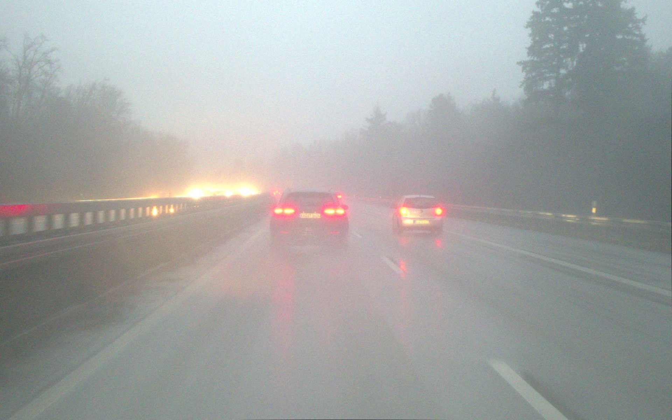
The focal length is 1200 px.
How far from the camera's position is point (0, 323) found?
10676mm

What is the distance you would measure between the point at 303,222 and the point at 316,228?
12.0 inches

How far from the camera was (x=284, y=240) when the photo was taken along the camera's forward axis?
2690 cm

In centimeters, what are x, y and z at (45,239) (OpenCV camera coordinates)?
(-432, 50, 1797)

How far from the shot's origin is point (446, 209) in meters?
41.4

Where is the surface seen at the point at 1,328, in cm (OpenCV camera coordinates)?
(-296, 108, 1066)

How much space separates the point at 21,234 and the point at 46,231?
1395mm

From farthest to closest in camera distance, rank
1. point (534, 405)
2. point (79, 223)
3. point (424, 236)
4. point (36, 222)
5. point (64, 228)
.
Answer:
point (424, 236) > point (79, 223) > point (64, 228) > point (36, 222) > point (534, 405)

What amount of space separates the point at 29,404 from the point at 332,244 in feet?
61.7

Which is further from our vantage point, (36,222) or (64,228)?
(64,228)

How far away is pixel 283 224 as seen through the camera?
88.4ft

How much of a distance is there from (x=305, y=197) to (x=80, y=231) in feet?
24.5

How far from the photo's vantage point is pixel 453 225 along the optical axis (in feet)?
136

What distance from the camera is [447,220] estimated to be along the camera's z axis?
41452 millimetres

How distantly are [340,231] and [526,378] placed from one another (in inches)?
683

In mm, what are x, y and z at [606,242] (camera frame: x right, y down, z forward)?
(9491, 1263, 41821)

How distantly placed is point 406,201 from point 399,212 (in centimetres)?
43

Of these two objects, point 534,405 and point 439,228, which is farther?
point 439,228

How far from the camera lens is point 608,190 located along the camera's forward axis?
137 feet

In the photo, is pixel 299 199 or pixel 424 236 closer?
pixel 299 199

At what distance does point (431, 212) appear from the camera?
136 feet

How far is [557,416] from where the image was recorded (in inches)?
319

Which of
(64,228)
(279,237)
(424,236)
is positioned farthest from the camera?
(424,236)
